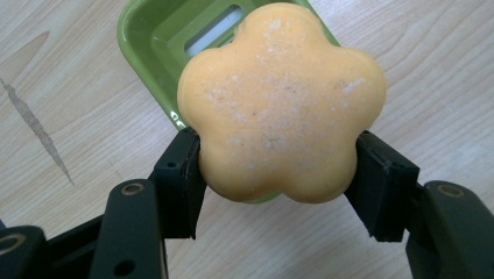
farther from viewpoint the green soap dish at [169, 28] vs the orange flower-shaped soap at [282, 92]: the green soap dish
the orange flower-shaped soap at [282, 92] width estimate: 6.2cm
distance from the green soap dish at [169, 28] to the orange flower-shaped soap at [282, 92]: 10.7cm
